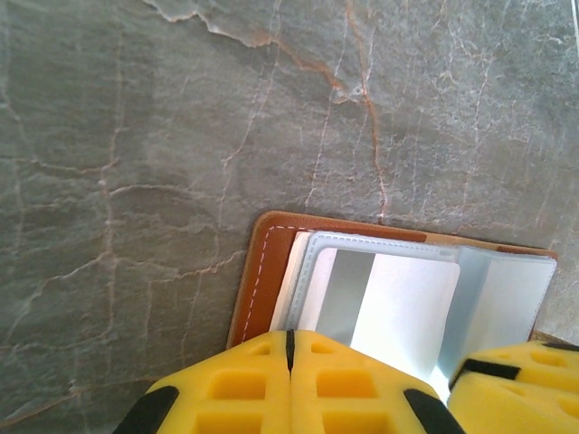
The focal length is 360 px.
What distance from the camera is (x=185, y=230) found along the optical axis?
7.6 cm

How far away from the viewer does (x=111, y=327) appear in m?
0.074

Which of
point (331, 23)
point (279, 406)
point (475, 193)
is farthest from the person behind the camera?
point (475, 193)

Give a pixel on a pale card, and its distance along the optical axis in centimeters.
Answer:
[398, 307], 11.1 centimeters

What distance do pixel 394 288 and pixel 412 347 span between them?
0.027 metres

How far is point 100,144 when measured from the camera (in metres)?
0.063

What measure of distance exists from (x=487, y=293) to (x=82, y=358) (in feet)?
0.417

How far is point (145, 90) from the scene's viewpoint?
64 millimetres

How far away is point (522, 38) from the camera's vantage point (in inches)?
4.40

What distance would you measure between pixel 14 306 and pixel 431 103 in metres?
0.109

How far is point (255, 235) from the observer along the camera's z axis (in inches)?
3.29

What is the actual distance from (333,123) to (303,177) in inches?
0.59

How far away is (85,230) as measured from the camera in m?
0.066

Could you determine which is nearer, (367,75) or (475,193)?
(367,75)

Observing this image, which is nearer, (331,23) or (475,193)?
(331,23)

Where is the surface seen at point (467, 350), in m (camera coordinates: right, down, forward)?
(0.067, 0.049, 0.130)

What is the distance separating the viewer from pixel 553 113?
13.3 centimetres

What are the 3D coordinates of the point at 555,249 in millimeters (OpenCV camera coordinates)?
(130, 15, 170)
